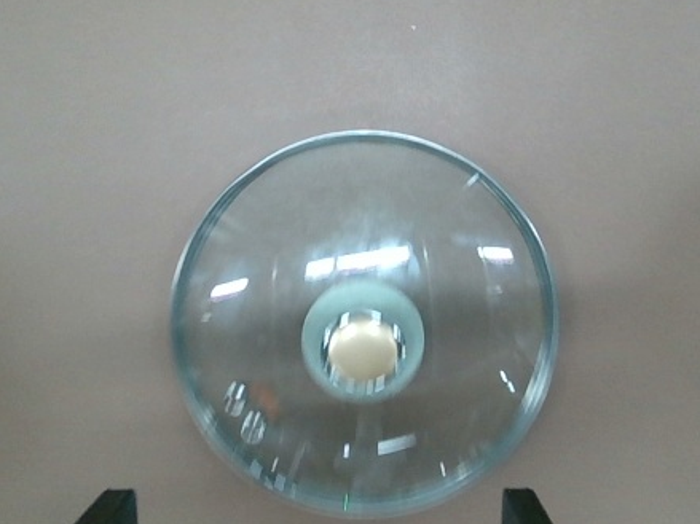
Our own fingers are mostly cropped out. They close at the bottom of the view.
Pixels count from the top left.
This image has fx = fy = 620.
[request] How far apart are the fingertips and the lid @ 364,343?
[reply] Roughly 172 mm.
